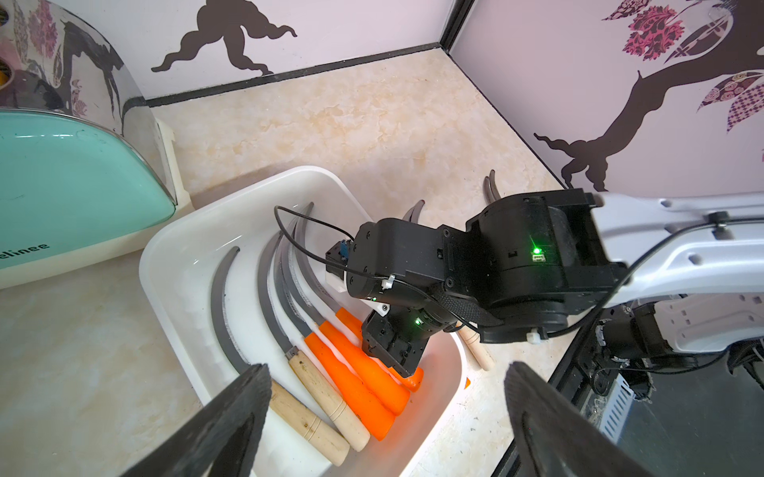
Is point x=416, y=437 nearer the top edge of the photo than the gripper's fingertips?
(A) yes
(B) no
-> B
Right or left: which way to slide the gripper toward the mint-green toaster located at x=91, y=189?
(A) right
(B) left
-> B
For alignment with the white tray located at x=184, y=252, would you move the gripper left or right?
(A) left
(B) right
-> A
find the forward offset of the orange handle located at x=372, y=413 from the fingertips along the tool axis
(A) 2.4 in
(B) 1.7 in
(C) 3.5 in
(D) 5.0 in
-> D
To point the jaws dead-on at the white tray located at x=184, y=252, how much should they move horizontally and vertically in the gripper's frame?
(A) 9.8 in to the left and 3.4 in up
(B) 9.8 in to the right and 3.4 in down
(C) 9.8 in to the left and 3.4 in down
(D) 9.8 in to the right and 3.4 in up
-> C
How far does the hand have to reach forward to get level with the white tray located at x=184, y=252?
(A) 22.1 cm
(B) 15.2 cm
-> A
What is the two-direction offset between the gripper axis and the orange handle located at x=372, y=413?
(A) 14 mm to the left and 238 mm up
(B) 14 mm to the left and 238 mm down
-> B
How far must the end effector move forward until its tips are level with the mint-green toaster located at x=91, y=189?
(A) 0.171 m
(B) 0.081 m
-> A
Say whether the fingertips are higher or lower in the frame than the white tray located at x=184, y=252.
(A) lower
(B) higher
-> A
